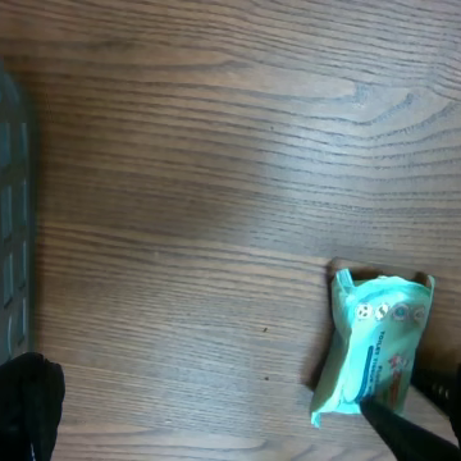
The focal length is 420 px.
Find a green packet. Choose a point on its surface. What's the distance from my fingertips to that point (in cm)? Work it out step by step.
Where the fingertips would meet: at (247, 378), depth ≈ 9.5 cm
Green packet: at (382, 306), depth ≈ 28.6 cm
Forward = object depth - fingertip depth = 28.6 - 9.5 = 19.1 cm
Right of the fingertips ≈ 9.1 cm
Down from the fingertips ≈ 1.8 cm
Total distance = sqrt(forward^2 + right^2 + down^2) = sqrt(19.1^2 + 9.1^2 + 1.8^2) = 21.2 cm
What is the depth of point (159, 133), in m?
0.27
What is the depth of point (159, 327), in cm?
31.0
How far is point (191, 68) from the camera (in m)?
0.26
